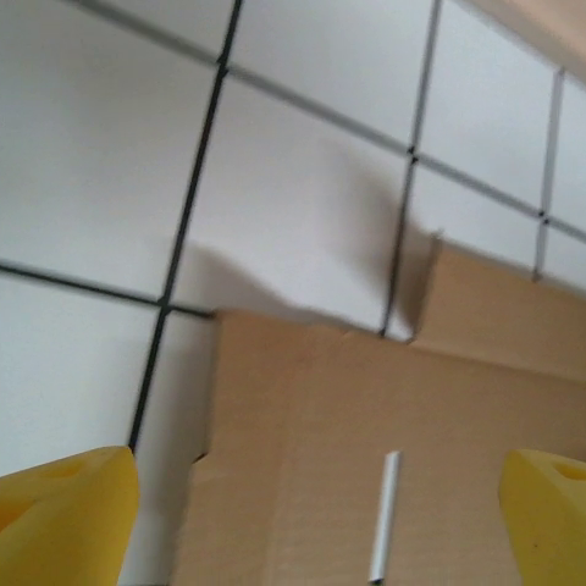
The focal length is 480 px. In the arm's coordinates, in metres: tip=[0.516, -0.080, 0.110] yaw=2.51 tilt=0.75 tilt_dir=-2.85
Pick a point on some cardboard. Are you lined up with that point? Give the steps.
Cardboard: pixel (315, 402)
Where the gripper would land if lowered straight down: (185, 413)
Error right in the picture: about 0.055 m
Error up in the picture: about 0.002 m
Picture right, in the arm's axes = (cos(yaw), sin(yaw)) = (cos(2.51), sin(2.51)) = (-0.807, 0.590)
Picture up, in the arm's axes = (-sin(yaw), cos(yaw)) = (-0.590, -0.807)
Move = error right * picture right + error up * picture up = 0.055 * (-0.807, 0.590) + 0.002 * (-0.590, -0.807) = (-0.046, 0.031) m
Goal = tip + move = (0.516, -0.080) + (-0.046, 0.031) = (0.470, -0.049) m
Distance to move = sqrt((-0.046)^2 + 0.031^2) = 0.055 m
Lined up (within 0.02 m)? 0.055 >= 0.02, so no
